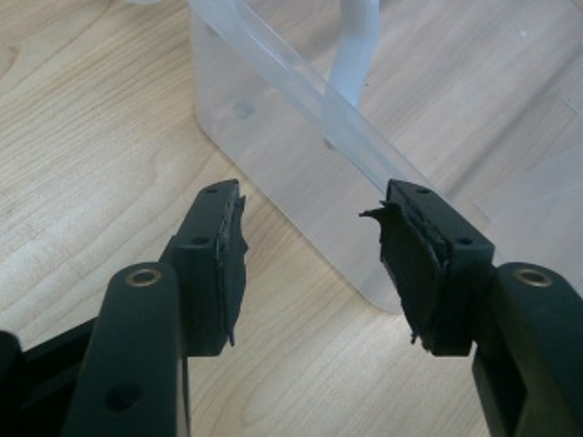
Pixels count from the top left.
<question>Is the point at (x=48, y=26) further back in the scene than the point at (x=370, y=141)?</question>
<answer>Yes</answer>
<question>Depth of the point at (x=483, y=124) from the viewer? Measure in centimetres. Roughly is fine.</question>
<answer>About 26 centimeters</answer>
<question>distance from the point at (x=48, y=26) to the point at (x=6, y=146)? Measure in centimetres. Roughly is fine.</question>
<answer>About 8 centimeters</answer>
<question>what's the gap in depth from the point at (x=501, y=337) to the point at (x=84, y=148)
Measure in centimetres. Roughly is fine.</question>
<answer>About 13 centimeters</answer>
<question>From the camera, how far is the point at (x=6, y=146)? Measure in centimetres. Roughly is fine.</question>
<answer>About 20 centimeters</answer>
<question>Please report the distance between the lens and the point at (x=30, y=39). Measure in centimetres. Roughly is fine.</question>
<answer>About 22 centimeters</answer>
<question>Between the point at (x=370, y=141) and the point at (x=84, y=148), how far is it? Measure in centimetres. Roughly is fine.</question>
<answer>About 16 centimeters</answer>
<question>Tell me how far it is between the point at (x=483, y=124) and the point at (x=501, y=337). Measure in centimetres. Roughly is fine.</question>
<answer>About 22 centimeters</answer>
